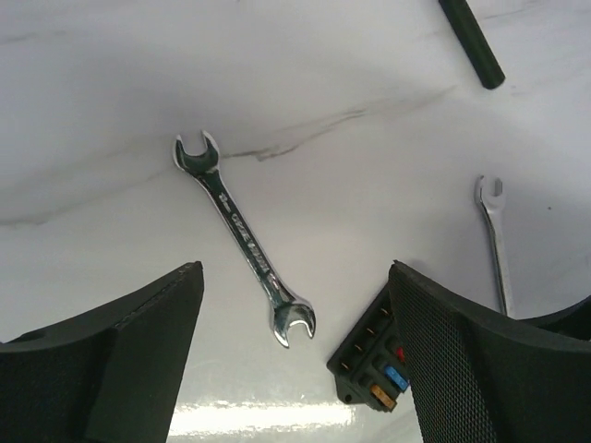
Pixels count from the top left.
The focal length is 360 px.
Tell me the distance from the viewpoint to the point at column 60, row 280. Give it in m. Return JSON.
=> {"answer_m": 0.199}
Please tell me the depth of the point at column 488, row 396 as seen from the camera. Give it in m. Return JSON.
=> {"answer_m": 0.077}
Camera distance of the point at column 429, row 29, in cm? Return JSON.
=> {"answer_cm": 30.4}
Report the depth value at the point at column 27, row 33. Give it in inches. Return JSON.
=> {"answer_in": 7.7}
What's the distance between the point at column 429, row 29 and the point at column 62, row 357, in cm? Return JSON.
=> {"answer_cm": 34.3}
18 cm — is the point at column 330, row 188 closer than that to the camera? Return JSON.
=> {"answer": false}
